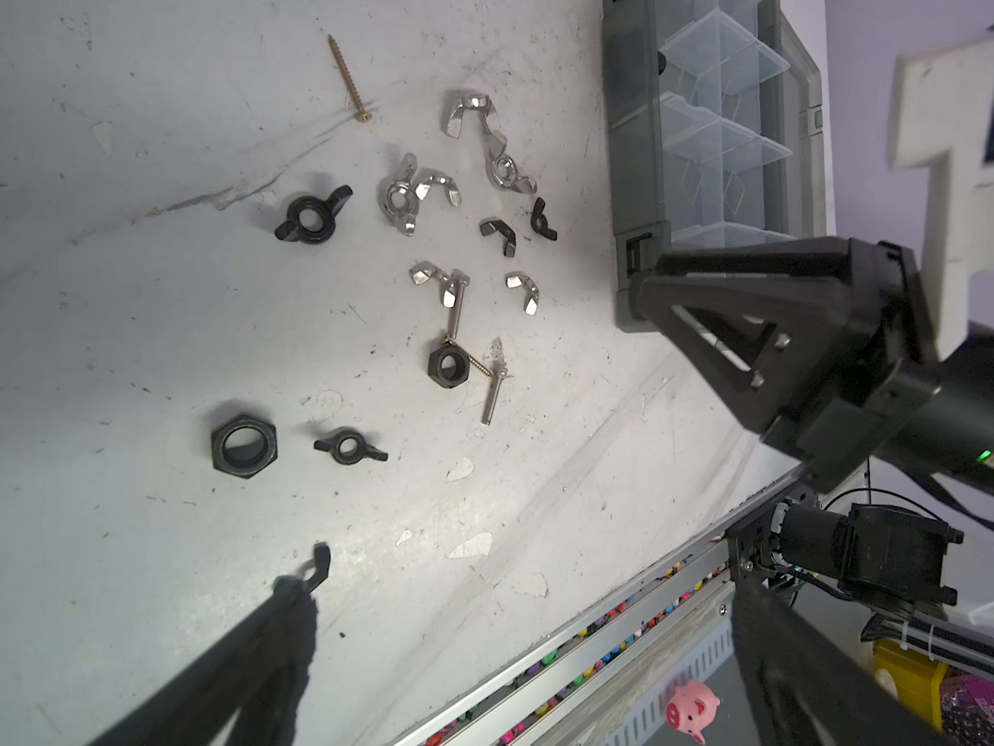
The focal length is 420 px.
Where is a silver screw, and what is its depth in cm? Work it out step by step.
Position in the image: (499, 368)
Endpoints: (487, 424), (501, 363)
Apparent size = sqrt((501 - 487)^2 + (424 - 363)^2) = 63 px
Actual size: about 3.7 cm
Distance = focal length * actual size / apparent size = 420 * 3.7 / 63 = 24.7 cm
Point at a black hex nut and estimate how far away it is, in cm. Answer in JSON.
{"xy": [243, 467], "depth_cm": 18.0}
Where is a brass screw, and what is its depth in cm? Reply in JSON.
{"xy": [363, 115], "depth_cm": 21.8}
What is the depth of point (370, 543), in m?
0.222
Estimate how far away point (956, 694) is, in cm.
60.6
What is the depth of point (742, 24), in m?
0.359
